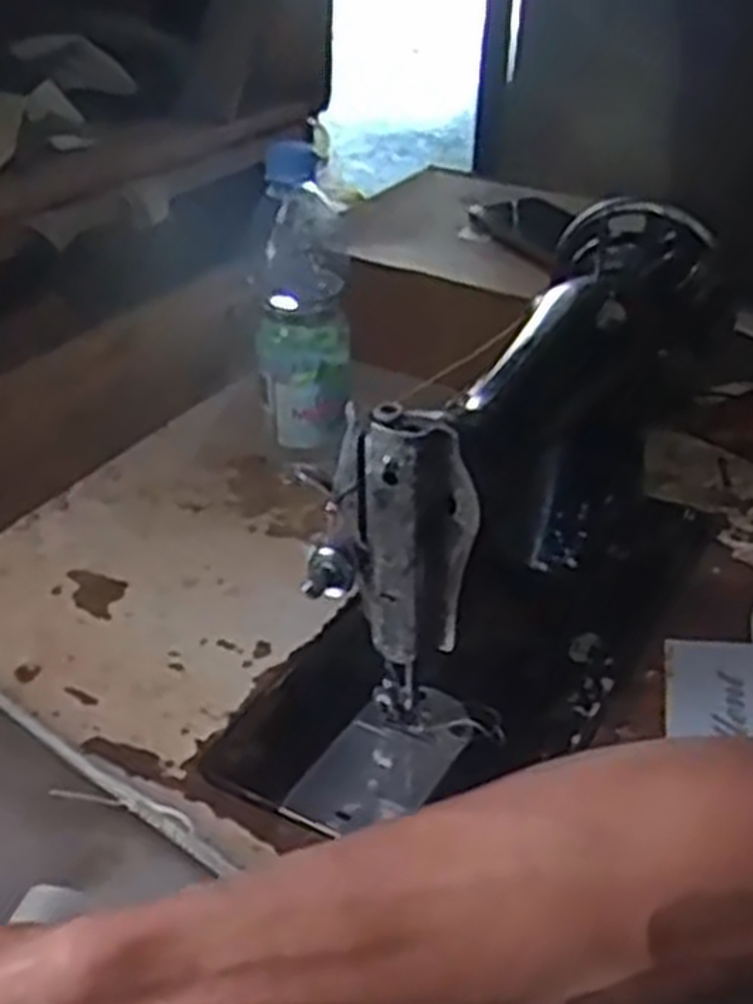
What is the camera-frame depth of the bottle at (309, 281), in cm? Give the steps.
Edges: (303, 141), (303, 457)
Actual size across the line of sight: about 21.7 cm
Size in pixels = 457 - 141 = 316 px
Focal length: about 1090 px
Depth = focal length * actual size / size in pixels = 1090 * 21.7 / 316 = 74.9 cm
